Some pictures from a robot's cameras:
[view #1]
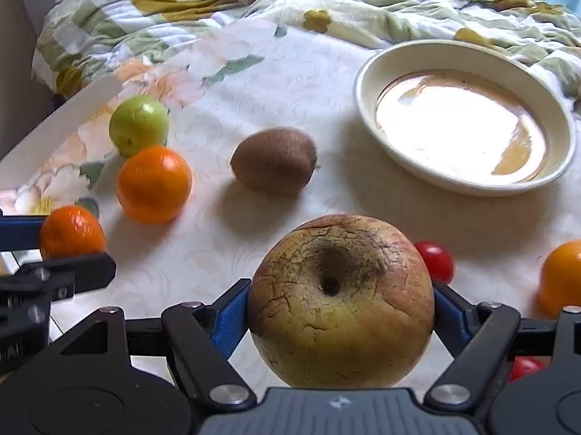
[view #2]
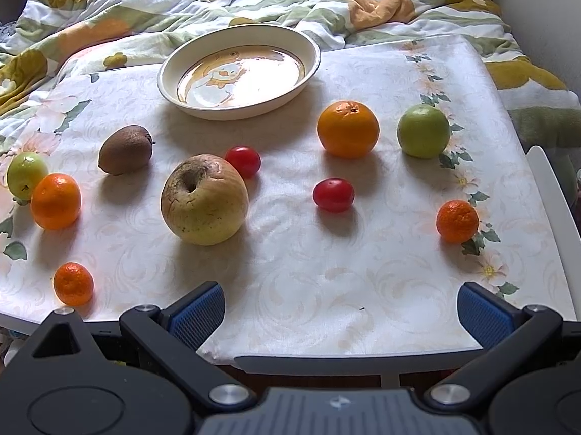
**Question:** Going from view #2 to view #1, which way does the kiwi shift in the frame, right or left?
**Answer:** Right

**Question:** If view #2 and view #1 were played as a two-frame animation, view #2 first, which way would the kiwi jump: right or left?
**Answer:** Right

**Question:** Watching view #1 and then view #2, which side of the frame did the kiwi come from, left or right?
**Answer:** Right

